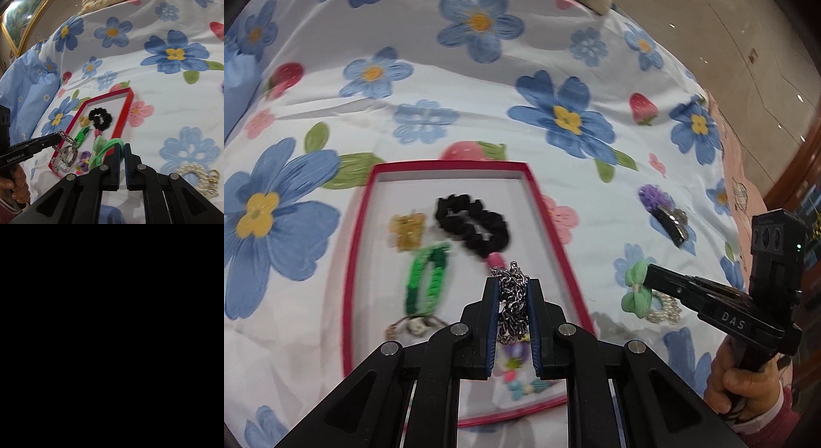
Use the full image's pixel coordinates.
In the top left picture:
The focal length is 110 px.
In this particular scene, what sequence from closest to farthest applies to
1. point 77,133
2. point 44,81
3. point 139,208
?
point 139,208 < point 77,133 < point 44,81

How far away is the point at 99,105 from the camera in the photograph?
0.386m

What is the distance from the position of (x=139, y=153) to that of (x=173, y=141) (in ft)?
0.226

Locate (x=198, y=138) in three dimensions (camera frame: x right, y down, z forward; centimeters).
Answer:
(15.2, 4.5, 13.8)

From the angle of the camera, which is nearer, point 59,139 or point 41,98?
point 59,139

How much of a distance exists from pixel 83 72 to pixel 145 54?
0.360m

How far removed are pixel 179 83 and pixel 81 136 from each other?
31.3 cm

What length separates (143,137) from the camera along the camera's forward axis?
20.6 cm

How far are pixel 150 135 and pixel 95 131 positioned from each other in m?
0.138

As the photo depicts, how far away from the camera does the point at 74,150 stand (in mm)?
270

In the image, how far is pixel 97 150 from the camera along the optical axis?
0.133 m

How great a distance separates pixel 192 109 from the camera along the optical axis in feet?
0.590

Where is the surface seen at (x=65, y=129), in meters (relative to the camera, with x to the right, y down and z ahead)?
(-0.188, 0.066, 0.399)

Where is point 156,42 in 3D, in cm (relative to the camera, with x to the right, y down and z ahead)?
(18.2, -30.4, 36.8)

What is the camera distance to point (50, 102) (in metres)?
0.678

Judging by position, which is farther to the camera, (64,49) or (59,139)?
(64,49)

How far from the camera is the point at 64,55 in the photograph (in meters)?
0.573

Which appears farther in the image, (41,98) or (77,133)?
(41,98)

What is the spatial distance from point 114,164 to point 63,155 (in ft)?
0.857

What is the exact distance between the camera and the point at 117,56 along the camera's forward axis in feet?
1.556

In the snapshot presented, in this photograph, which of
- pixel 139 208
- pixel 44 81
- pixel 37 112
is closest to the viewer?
pixel 139 208

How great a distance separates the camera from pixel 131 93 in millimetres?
300

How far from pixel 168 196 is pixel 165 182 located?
0.46 inches
